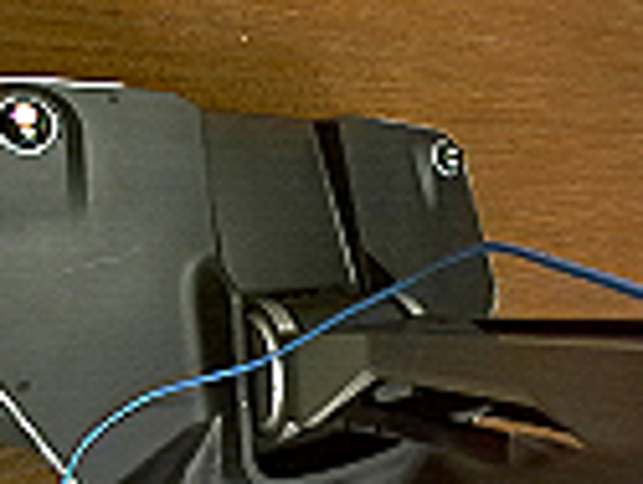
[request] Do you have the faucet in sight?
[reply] no
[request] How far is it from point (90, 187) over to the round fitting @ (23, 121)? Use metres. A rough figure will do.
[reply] ~0.08 m
